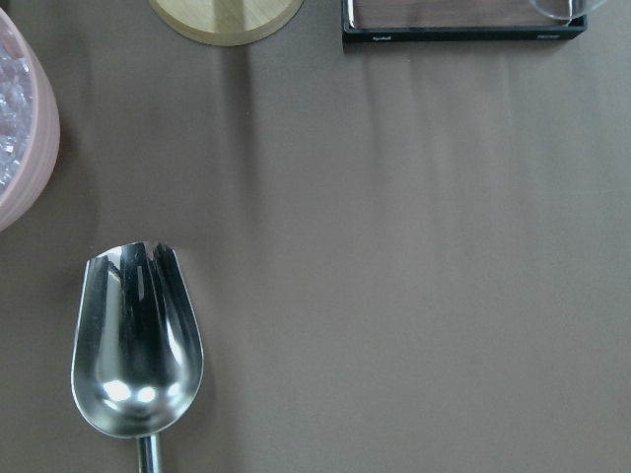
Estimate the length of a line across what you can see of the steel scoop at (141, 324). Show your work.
Physical size: about 14.5 cm
Endpoints: (129, 436), (150, 243)
Apparent size = sqrt((150 - 129)^2 + (436 - 243)^2) = 194 px
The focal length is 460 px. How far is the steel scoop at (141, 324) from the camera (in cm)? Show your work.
Depth = focal length * physical size / apparent size = 460 * 14.5 / 194 = 34.4 cm
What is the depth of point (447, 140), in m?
0.398
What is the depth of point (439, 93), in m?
0.401
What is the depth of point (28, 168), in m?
0.293
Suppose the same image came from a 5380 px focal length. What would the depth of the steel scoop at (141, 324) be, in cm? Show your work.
Depth = focal length * physical size / apparent size = 5380 * 14.5 / 194 = 402.1 cm
